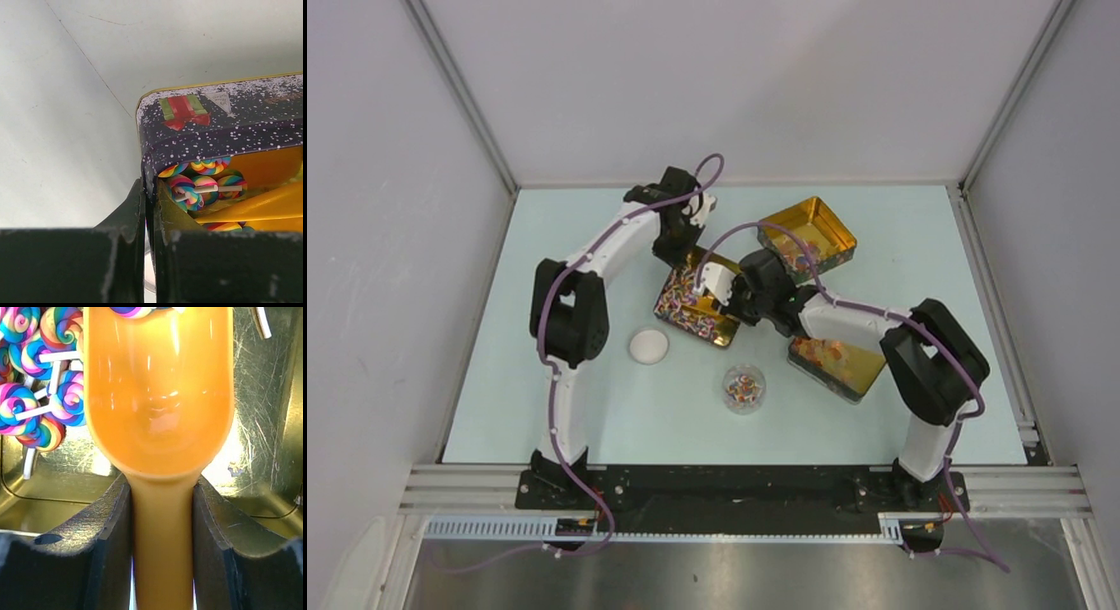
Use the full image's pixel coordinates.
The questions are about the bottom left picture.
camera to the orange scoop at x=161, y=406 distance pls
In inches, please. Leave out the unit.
4.9
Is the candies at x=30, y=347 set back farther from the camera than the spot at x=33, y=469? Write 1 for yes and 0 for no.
0
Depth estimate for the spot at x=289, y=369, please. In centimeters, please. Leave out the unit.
18.7
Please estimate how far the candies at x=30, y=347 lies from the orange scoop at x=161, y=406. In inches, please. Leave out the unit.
3.1
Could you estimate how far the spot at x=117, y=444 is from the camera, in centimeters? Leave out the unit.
11.6
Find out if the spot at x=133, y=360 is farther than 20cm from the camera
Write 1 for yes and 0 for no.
0
